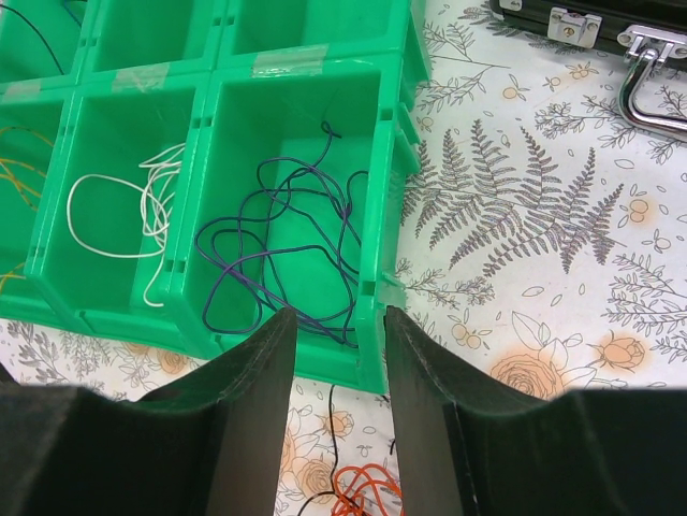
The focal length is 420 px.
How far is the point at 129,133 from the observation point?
326mm

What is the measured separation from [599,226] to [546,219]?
0.029 metres

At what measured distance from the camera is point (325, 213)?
30.1cm

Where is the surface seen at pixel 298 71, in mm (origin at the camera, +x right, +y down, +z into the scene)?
(-25, -108, 237)

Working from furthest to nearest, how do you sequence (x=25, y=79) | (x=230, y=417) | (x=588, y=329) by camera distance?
(x=25, y=79), (x=588, y=329), (x=230, y=417)

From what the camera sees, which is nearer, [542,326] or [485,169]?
[542,326]

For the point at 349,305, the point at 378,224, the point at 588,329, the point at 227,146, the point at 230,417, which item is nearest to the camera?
the point at 230,417

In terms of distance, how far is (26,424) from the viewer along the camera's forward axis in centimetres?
3.2

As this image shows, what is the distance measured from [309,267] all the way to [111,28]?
9.24 inches

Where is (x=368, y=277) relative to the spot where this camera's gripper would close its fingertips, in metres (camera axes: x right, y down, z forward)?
(0.013, -0.012, 0.054)

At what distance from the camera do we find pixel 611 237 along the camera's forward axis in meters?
0.242

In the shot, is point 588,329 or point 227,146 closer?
point 588,329

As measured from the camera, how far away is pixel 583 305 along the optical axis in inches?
9.45

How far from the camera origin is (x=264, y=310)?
0.299m

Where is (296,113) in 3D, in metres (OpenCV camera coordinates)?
(-0.031, -0.098, 0.278)

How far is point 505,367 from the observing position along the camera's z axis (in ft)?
0.814

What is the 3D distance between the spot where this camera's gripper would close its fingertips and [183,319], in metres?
0.142

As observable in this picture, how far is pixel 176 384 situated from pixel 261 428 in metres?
0.020

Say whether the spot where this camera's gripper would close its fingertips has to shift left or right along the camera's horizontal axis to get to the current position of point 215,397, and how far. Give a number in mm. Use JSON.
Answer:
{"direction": "left", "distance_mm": 21}

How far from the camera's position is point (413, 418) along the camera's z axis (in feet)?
0.289

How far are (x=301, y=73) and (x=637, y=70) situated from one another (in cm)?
18.7

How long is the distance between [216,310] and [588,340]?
219mm

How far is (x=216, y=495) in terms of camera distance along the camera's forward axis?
6.5cm

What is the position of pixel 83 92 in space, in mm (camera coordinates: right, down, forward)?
(-187, -122, 299)

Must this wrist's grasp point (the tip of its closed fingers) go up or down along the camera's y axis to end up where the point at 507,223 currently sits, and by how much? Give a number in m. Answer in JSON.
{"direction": "up", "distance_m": 0.044}

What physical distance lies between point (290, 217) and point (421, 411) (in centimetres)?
24.4

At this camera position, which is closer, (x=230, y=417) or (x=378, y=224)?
(x=230, y=417)
